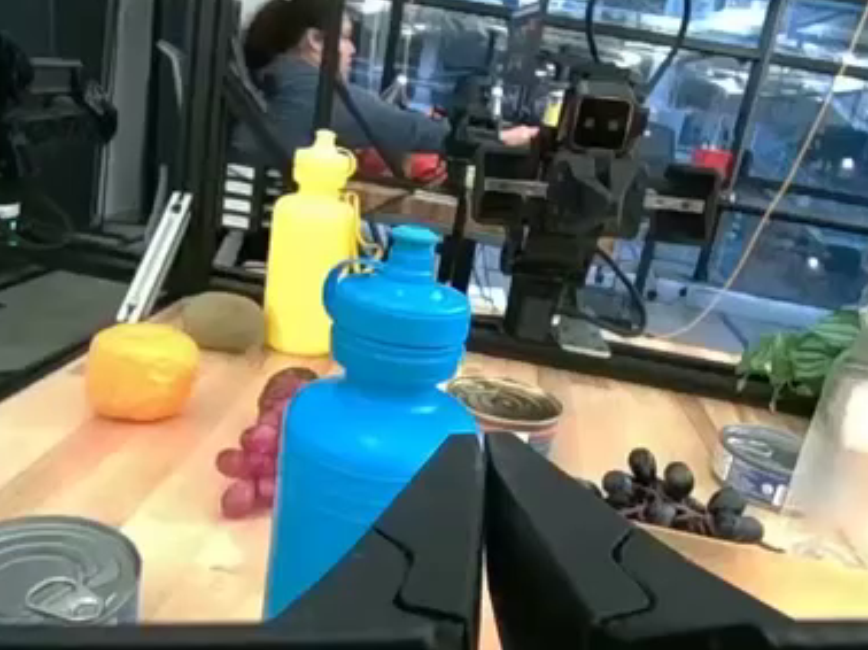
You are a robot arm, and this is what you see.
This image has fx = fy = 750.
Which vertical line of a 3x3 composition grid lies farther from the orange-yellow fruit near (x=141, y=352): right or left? right
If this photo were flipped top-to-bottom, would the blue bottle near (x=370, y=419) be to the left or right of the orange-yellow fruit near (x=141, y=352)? right
